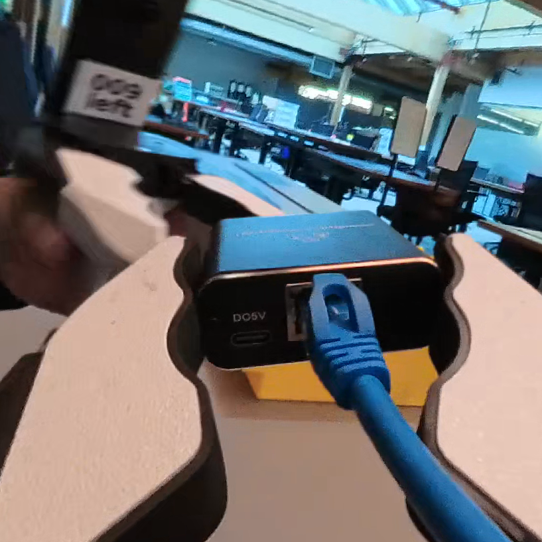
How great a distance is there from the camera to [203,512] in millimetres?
74

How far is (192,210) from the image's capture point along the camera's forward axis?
0.238 metres

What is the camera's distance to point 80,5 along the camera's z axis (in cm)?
23.8

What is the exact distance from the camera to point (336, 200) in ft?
13.971

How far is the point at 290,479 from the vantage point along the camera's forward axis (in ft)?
1.072

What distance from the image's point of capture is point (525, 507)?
64mm

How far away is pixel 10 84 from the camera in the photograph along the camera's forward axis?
1.344 meters

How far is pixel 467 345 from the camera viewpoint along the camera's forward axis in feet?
0.293

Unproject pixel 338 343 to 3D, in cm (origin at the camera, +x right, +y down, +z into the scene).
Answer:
(1.3, 1.3, 9.5)

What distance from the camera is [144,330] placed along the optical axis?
9.8 centimetres
